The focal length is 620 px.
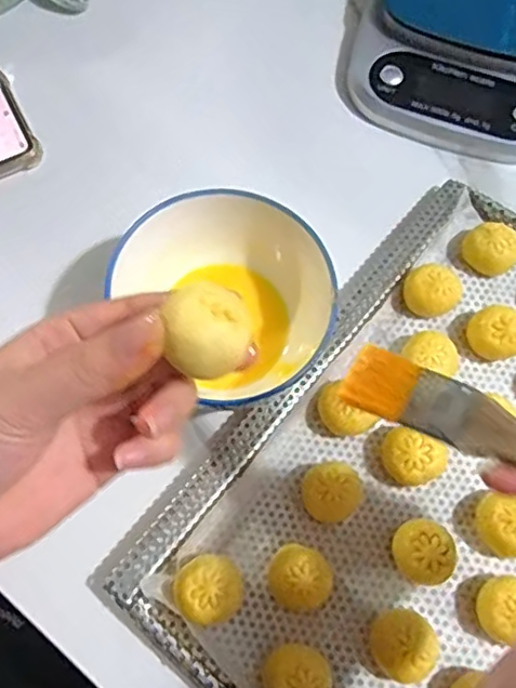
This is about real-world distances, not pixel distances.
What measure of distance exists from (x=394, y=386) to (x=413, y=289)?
0.470 ft

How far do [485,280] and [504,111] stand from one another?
11.9 centimetres

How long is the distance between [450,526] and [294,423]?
3.77 inches

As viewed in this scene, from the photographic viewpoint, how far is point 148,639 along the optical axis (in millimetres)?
288

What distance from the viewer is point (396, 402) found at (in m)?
0.223

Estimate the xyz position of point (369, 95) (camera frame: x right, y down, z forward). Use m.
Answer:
(0.073, -0.163, 0.413)

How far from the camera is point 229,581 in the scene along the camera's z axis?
28.9 cm

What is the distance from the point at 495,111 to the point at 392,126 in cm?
6.6

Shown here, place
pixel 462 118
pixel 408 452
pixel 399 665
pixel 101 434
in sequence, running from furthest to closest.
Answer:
pixel 462 118
pixel 408 452
pixel 399 665
pixel 101 434

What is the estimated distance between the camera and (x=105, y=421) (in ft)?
0.810

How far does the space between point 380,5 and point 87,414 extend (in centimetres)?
34.9

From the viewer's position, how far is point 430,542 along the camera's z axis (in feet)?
0.981

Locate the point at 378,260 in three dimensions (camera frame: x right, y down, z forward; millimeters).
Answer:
(70, -49, 368)

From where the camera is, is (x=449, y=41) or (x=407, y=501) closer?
(x=407, y=501)

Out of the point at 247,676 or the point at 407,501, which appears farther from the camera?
the point at 407,501

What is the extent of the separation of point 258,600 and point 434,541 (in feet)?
0.297

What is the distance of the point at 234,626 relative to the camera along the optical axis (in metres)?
0.300

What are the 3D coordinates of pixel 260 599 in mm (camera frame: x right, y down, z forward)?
(1, 127, 305)

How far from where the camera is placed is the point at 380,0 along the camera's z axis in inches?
16.86

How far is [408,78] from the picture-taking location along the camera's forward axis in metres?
0.412

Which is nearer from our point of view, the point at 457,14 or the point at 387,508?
the point at 387,508

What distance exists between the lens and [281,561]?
0.971 ft

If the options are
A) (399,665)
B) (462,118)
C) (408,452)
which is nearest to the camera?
(399,665)
